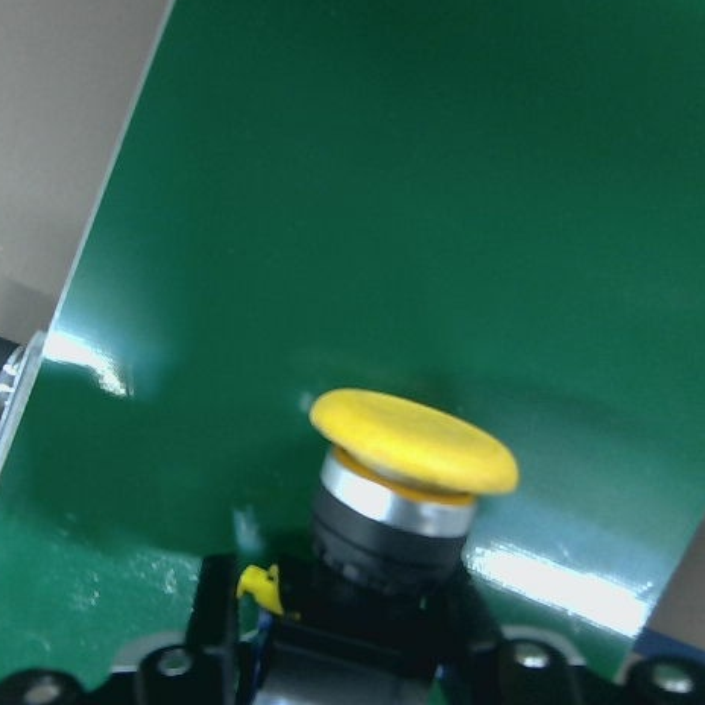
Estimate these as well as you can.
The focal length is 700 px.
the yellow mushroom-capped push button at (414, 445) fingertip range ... 58 millimetres
